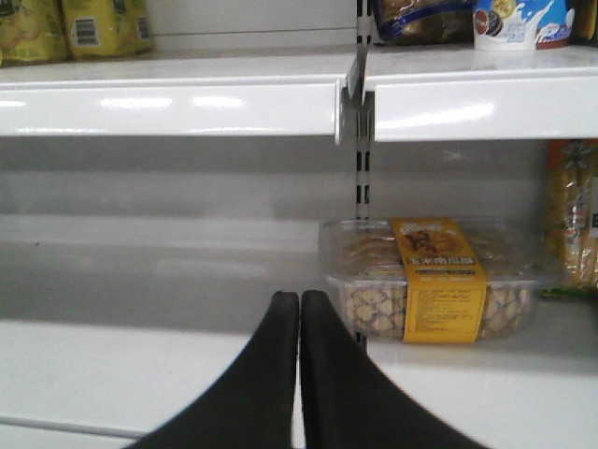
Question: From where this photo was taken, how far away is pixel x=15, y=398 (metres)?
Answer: about 0.446 m

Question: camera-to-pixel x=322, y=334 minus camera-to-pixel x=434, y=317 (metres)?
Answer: about -0.365 m

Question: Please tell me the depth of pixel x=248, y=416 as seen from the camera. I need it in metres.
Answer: about 0.066 m

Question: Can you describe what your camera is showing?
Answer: I see white store-style shelves, mostly empty on the lower level apart from a clear container of food and a tall package on the right, with more packaged goods above and a dark gripper shape at the bottom.

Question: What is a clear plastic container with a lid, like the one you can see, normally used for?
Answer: It is used to hold and protect food while letting people see what is inside.

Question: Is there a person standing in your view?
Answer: No, nobody is visible.

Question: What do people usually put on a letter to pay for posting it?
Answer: A postage stamp.

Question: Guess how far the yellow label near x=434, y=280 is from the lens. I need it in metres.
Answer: about 0.437 m

